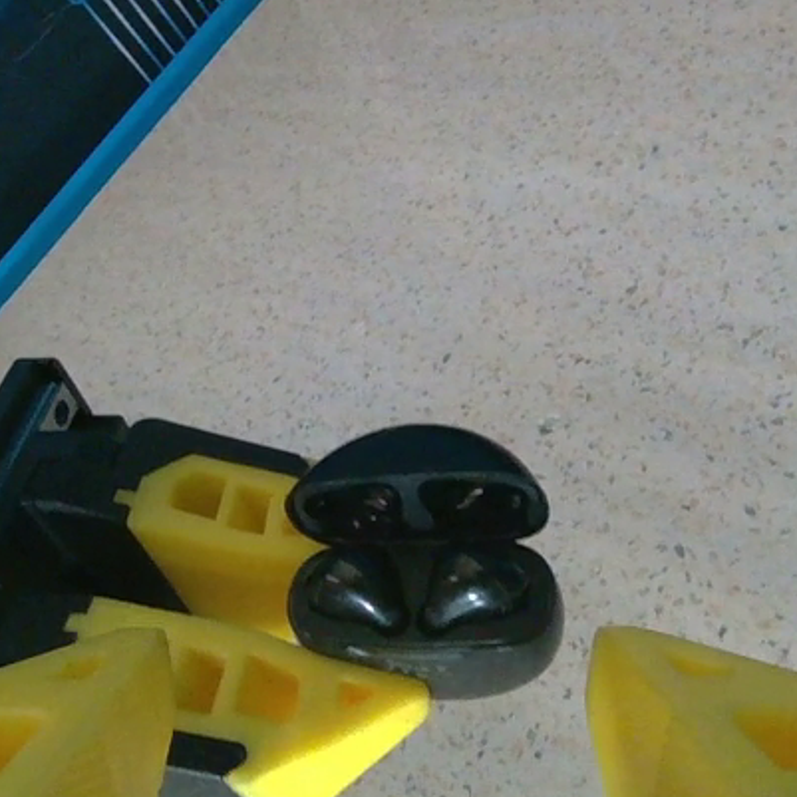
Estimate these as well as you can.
Quick check: fingertips to the charging case at column 428, row 652, along the approach axis, how far, in cm? No need to be exact.
3 centimetres.

For alignment with the charging case at column 428, row 652, what lateral step should the arm take, in cm? No need to be exact.
From here, 1 centimetre to the right.

